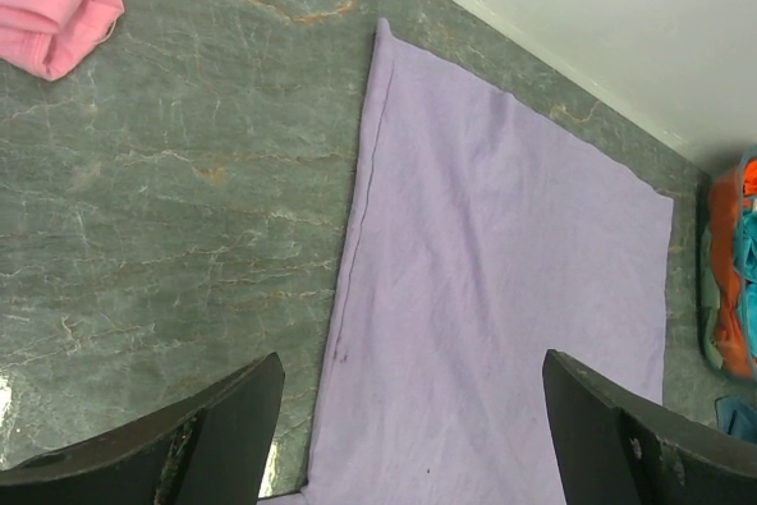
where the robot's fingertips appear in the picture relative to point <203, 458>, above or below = above
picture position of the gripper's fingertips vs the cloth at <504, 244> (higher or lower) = lower
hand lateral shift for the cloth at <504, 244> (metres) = 0.09 to the right
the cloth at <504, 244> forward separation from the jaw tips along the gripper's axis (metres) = 0.29
